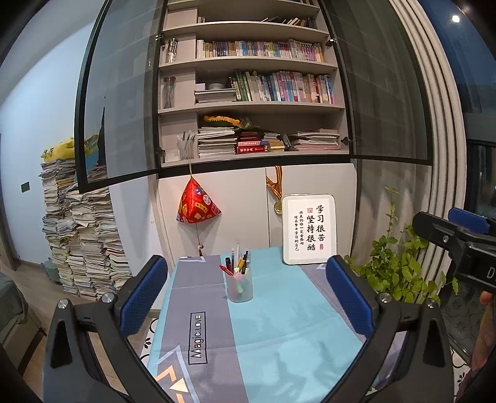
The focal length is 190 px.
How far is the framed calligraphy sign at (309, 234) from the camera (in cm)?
65.7
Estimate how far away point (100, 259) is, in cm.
88.8
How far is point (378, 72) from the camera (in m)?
0.581
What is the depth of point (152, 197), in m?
0.790
